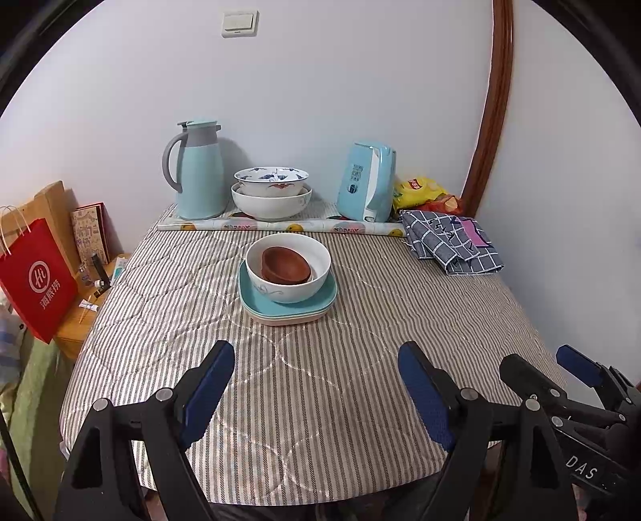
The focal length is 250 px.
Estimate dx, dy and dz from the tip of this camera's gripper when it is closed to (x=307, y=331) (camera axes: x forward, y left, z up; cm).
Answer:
(21.4, 1.3, -4.0)

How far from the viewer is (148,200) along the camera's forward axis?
0.603m

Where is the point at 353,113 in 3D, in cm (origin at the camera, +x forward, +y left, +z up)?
(55.7, -9.9, 44.9)

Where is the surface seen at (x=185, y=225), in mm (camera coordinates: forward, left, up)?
(492, 296, 121)

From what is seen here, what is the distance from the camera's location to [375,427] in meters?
0.244

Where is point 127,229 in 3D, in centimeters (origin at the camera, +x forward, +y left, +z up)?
(64.1, 64.0, 16.5)

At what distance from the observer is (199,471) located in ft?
0.574

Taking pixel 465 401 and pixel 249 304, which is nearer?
pixel 465 401

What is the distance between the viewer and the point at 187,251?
1.473 feet

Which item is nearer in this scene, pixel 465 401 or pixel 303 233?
pixel 465 401

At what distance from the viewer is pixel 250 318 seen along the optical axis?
349 mm

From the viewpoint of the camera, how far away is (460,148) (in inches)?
25.21

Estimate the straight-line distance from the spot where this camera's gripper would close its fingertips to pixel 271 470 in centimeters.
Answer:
18.0

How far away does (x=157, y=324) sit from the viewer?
1.021 ft

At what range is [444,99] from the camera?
20.87 inches

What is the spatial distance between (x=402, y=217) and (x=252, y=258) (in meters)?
0.399

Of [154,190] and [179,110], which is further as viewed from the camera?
[154,190]

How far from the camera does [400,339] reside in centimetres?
34.8

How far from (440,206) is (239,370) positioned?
2.066 feet

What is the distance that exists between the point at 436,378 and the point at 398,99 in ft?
2.414

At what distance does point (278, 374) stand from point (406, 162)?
0.690 m

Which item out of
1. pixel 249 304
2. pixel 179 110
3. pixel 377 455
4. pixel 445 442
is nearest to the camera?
pixel 445 442

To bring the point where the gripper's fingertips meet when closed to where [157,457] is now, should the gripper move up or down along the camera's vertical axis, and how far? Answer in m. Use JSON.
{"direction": "down", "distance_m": 0.017}

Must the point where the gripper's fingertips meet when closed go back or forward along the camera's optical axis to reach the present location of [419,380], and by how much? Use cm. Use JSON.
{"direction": "back", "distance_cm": 4.0}

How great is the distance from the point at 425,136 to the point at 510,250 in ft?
1.454

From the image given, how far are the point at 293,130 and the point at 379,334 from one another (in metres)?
0.548

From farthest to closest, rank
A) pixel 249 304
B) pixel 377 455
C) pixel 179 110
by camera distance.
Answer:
pixel 179 110 → pixel 249 304 → pixel 377 455
